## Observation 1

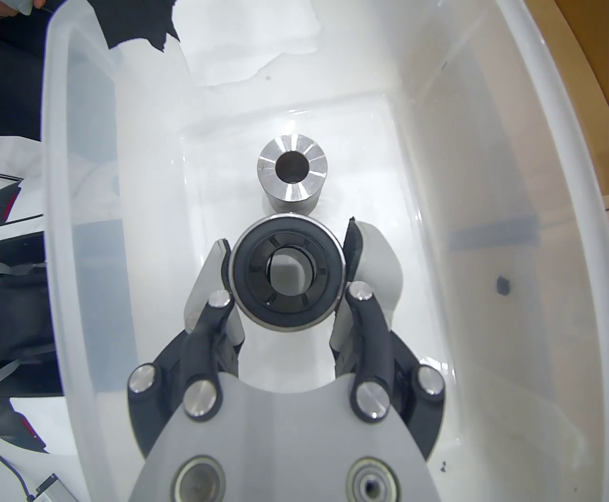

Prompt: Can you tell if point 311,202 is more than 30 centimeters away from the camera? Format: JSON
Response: {"result": false}

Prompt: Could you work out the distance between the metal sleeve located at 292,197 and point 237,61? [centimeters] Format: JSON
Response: {"result_cm": 14.8}

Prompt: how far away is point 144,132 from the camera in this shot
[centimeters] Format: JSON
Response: {"result_cm": 15.0}

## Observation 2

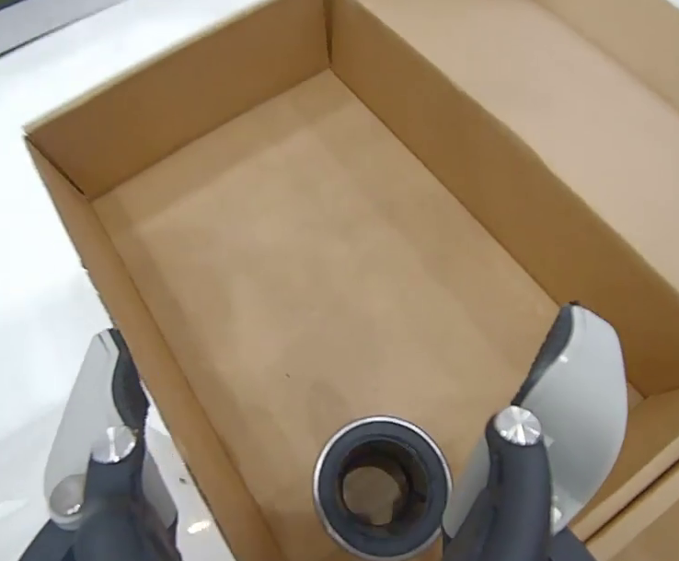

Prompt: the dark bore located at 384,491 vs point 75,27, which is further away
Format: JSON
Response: {"result": "point 75,27"}

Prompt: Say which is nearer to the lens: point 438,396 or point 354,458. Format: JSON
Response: {"result": "point 354,458"}

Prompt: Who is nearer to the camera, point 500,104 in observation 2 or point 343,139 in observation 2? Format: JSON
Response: {"result": "point 500,104 in observation 2"}

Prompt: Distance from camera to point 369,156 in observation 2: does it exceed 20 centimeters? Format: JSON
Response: {"result": true}

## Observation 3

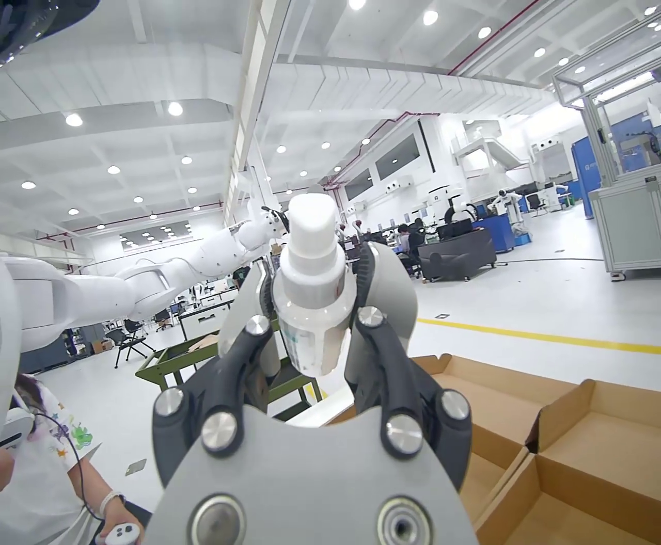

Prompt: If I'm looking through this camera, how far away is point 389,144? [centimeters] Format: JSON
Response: {"result_cm": 651.0}

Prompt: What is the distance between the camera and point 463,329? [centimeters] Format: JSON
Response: {"result_cm": 204.7}

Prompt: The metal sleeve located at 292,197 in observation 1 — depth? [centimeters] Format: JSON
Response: {"result_cm": 11.9}

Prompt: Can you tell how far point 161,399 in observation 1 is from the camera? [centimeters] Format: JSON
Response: {"result_cm": 6.2}

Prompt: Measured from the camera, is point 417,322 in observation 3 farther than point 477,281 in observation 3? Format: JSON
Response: {"result": false}

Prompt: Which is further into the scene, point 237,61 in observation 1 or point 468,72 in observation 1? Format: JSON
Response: {"result": "point 237,61 in observation 1"}

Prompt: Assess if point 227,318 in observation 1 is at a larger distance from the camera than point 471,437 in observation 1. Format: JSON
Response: {"result": false}

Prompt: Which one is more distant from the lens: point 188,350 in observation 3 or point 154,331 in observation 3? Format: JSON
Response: {"result": "point 154,331 in observation 3"}

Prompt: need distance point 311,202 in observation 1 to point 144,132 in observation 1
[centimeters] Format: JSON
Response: {"result_cm": 12.4}

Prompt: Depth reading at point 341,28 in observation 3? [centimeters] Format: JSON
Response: {"result_cm": 309.9}

